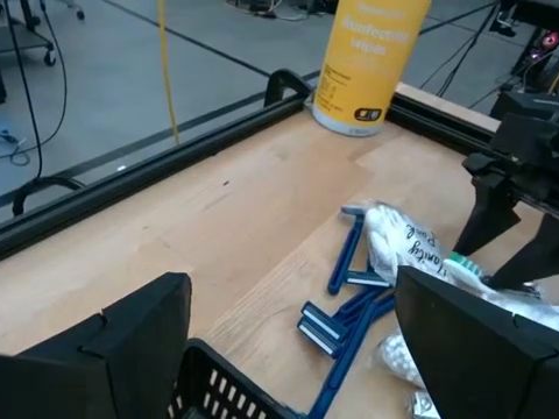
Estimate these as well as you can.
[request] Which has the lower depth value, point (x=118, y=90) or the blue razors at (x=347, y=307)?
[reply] The blue razors at (x=347, y=307).
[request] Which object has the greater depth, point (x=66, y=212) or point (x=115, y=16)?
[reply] Point (x=115, y=16).
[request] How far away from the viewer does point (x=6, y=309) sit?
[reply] Roughly 257mm.
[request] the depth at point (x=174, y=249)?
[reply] Roughly 328mm.
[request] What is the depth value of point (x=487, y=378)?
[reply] Roughly 71mm.
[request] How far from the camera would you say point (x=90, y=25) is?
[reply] Roughly 3072mm.
